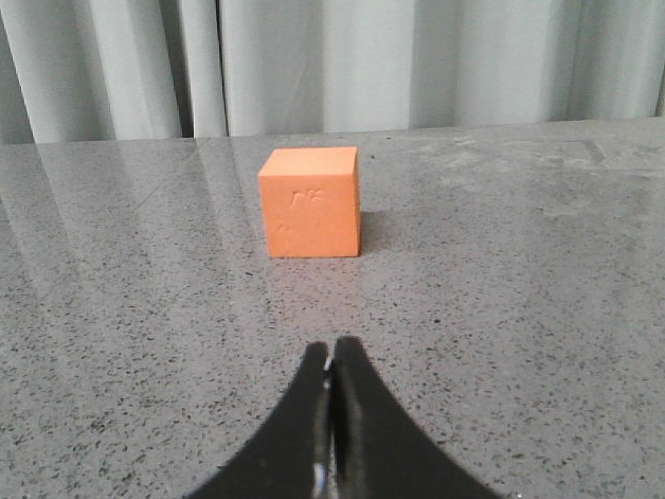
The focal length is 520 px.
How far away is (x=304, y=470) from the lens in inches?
2.66

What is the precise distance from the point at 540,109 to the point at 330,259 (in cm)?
41.7

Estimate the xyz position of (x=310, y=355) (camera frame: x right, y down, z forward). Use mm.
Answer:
(-4, 21, 105)

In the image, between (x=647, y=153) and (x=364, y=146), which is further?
(x=364, y=146)

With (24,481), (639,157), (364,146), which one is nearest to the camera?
(24,481)

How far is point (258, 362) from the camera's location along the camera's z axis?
0.838 feet

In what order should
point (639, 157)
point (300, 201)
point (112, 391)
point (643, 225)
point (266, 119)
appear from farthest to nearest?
point (266, 119)
point (639, 157)
point (643, 225)
point (300, 201)
point (112, 391)

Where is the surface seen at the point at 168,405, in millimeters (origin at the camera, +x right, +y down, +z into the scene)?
(-72, 69, 233)

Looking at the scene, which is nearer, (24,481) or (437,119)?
(24,481)

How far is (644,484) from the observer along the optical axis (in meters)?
0.18

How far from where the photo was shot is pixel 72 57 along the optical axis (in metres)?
0.65

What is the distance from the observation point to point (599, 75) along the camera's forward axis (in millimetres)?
631

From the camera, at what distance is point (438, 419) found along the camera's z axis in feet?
0.71

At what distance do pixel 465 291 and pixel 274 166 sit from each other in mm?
144

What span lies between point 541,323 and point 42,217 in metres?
0.40

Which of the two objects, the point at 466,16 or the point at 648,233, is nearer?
the point at 648,233

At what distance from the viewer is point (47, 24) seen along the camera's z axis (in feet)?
2.06

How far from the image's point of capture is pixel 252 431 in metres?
0.22

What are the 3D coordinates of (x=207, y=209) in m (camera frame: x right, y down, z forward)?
(-0.107, -0.034, 0.443)

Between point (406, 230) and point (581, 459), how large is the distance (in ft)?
0.69

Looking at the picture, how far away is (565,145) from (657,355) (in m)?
0.35

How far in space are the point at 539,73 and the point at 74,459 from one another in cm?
60.3

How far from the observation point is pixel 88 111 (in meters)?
0.69
